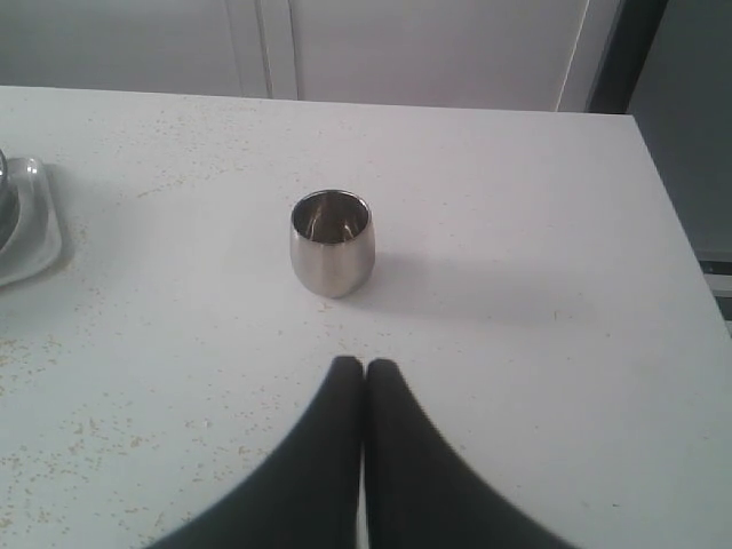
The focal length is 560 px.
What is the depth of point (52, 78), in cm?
122.0
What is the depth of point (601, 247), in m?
0.54
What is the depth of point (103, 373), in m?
0.46
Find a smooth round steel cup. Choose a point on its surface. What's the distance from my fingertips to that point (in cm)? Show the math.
Where the fingertips would meet: pixel (362, 402), depth: about 12.0 cm
Smooth round steel cup: pixel (332, 225), depth: about 50.4 cm
Ahead = object depth - fingertip depth = 50.4 - 12.0 = 38.4 cm
Right of the fingertips: about -2.9 cm
Down from the fingertips: about -5.6 cm
Total distance = sqrt(ahead^2 + right^2 + down^2) = sqrt(38.4^2 + (-2.9)^2 + (-5.6)^2) = 38.9 cm
